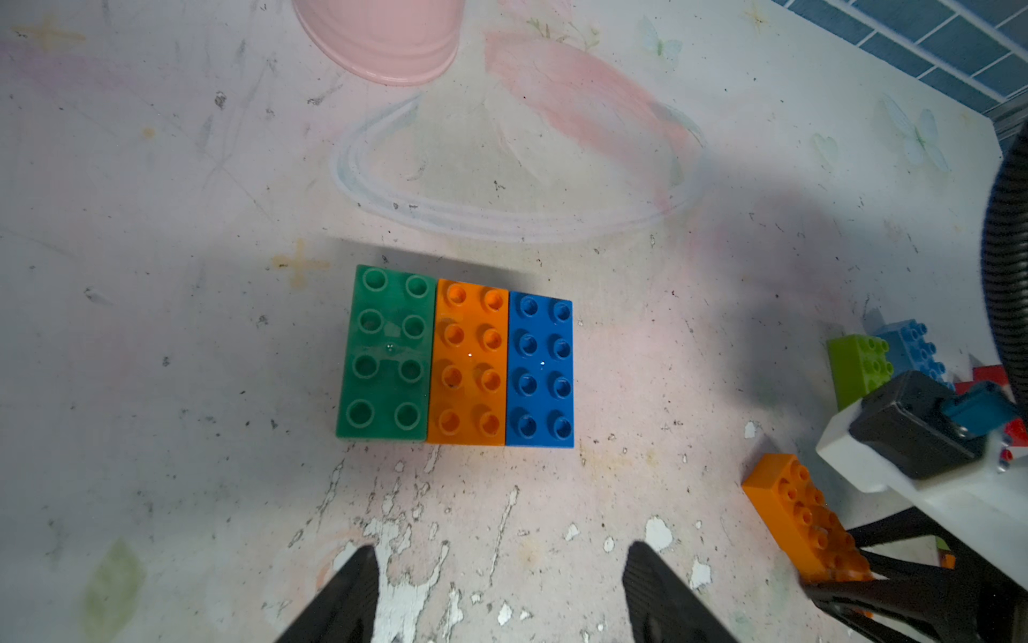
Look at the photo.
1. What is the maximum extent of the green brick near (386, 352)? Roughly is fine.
6 cm
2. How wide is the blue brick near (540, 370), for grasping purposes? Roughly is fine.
3 cm
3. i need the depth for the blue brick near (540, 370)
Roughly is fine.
16 cm
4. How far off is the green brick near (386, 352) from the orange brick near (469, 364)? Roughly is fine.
3 cm
